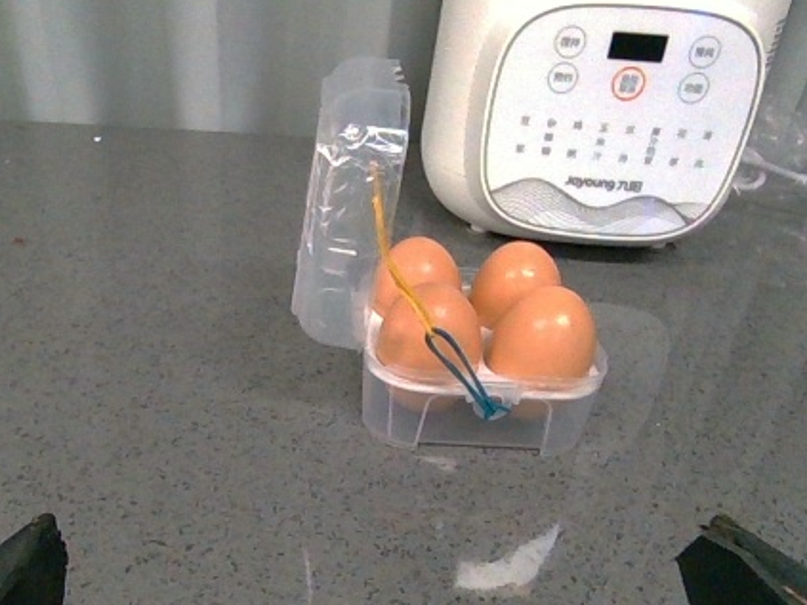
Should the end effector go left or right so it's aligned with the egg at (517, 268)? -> Right
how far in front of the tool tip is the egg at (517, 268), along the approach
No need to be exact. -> 0.24 meters
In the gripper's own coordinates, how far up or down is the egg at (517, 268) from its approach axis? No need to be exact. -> Down: 0.06 meters
